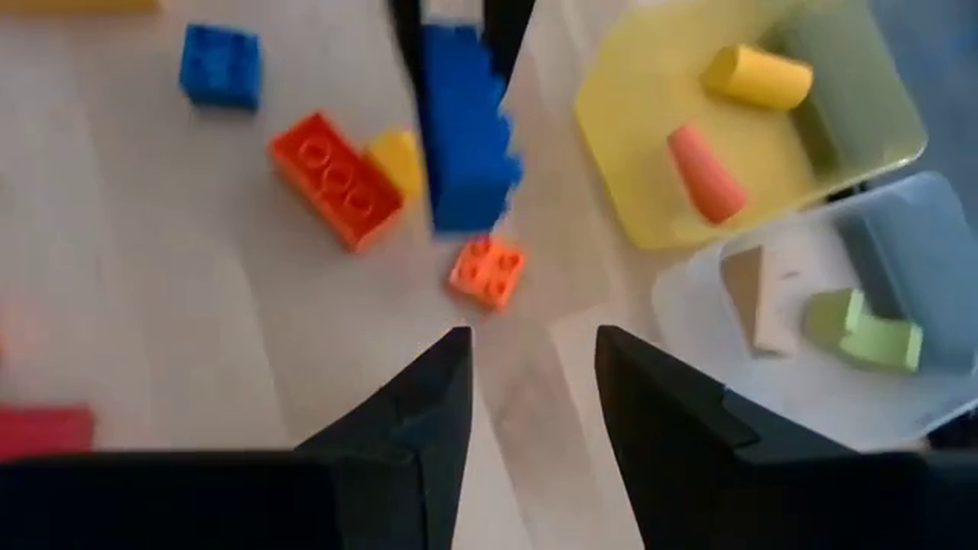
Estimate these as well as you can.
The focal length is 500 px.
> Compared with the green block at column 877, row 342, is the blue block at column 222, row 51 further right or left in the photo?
left
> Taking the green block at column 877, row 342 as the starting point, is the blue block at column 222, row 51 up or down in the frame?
up
